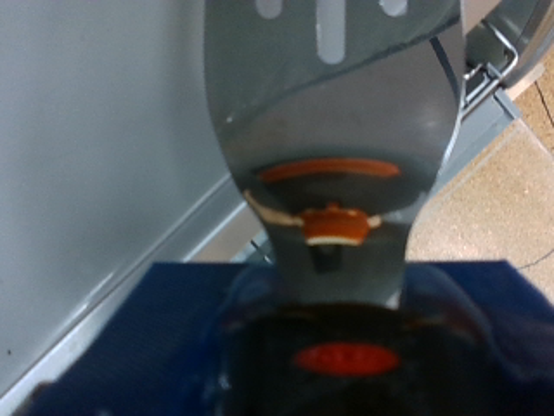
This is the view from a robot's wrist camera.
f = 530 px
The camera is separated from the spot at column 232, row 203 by 15.7 cm.
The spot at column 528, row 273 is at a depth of 39.1 cm.
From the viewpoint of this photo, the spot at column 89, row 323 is 15.7 cm away.
